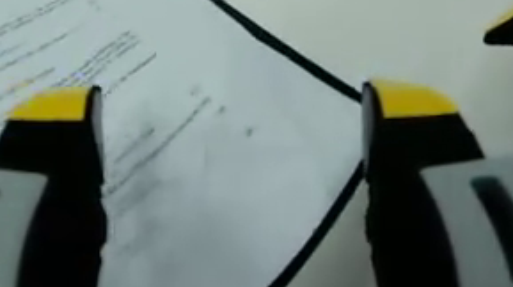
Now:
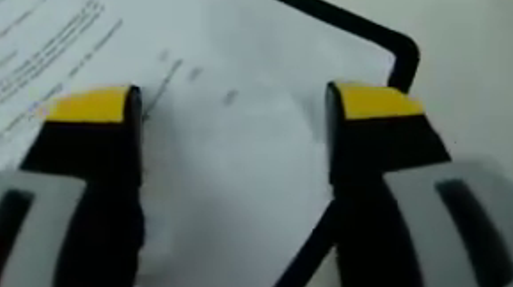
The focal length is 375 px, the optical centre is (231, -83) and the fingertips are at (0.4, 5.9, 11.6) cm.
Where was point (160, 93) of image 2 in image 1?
[188, 121]
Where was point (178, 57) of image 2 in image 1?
[207, 95]
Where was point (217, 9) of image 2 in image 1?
[239, 61]
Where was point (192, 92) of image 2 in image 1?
[216, 125]
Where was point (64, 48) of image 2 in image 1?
[101, 67]
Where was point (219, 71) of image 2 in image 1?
[238, 110]
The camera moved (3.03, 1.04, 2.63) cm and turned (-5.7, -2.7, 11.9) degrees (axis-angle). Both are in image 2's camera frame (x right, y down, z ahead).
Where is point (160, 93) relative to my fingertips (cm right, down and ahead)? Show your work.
In image 1: (188, 121)
Lens distortion: too large to triangulate
Depth ~ 12.2 cm
Right of the camera ~ -2.5 cm
Down from the camera ~ 6.3 cm
Offset = (right, down, depth) - fingertips = (-2.5, 6.3, 12.2) - (0.4, 5.9, 11.6) = (-2.9, 0.4, 0.6) cm
Between the fingers? maybe
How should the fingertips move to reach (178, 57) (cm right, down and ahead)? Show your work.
In image 1: (207, 95)
Lens distortion: noticeable, but triangulation still works here
Corrected for the turn = (207, 95) rotated by (5.7, 2.7, -11.9) degrees = (257, 51)
Disparity in x = 257 - 178 = 79 px
Pixels from centre = 257 - 231 = 26 px
Depth = (focal length * move right - pixels from centre * move ahead) / disparity = (375 * 3.03 - 26 * 2.63) / 79 = (1136.25 - 68.38) / 79 = 1067.87 / 79 = 13.5 cm
Right of the camera ~ -2.0 cm
Down from the camera ~ 5.4 cm
Offset = (right, down, depth) - fingertips = (-2.0, 5.4, 13.5) - (0.4, 5.9, 11.6) = (-2.4, -0.5, 1.9) cm
Between the fingers? no
